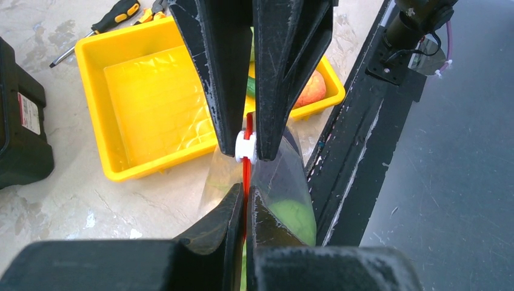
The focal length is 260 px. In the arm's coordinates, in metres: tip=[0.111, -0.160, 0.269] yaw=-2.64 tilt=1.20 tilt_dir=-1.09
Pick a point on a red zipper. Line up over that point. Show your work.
Red zipper: pixel (249, 129)
Going straight down, the gripper lands at: (247, 189)
Error right in the image ~ 0.001 m
Error up in the image ~ 0.022 m
Image right, in the arm's axes = (cos(yaw), sin(yaw)) = (cos(-2.64), sin(-2.64)) = (-0.877, -0.481)
Image up, in the arm's axes = (-sin(yaw), cos(yaw)) = (0.481, -0.877)
Move = error right * image right + error up * image up = 0.001 * (-0.877, -0.481) + 0.022 * (0.481, -0.877) = (0.010, -0.020) m
New position = tip + move = (0.111, -0.160) + (0.010, -0.020) = (0.121, -0.180) m
Distance to move = sqrt(0.010**2 + (-0.020)**2) = 0.022 m
Lined up already (within 0.02 m)? 0.022 >= 0.02, so no
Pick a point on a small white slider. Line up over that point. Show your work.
Small white slider: pixel (245, 146)
Going straight down, the gripper lands at: (247, 189)
Error right in the image ~ -0.001 m
Error up in the image ~ 0.014 m
Image right, in the arm's axes = (cos(yaw), sin(yaw)) = (cos(-2.64), sin(-2.64)) = (-0.877, -0.481)
Image up, in the arm's axes = (-sin(yaw), cos(yaw)) = (0.481, -0.877)
Move = error right * image right + error up * image up = -0.001 * (-0.877, -0.481) + 0.014 * (0.481, -0.877) = (0.008, -0.012) m
New position = tip + move = (0.111, -0.160) + (0.008, -0.012) = (0.119, -0.172) m
Distance to move = sqrt(0.008**2 + (-0.012)**2) = 0.014 m
Lined up already (within 0.02 m)? 0.014 < 0.02, so yes
